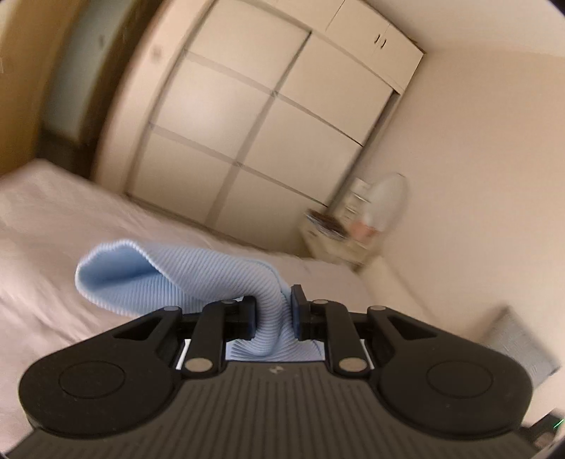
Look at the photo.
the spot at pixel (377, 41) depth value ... 1.56 m
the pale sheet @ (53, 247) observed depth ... 0.68 m
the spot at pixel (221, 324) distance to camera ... 0.09 m
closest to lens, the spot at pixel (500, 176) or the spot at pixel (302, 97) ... the spot at pixel (500, 176)
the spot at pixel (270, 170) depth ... 2.06 m
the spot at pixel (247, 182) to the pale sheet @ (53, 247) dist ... 1.57 m
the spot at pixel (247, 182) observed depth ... 2.08 m
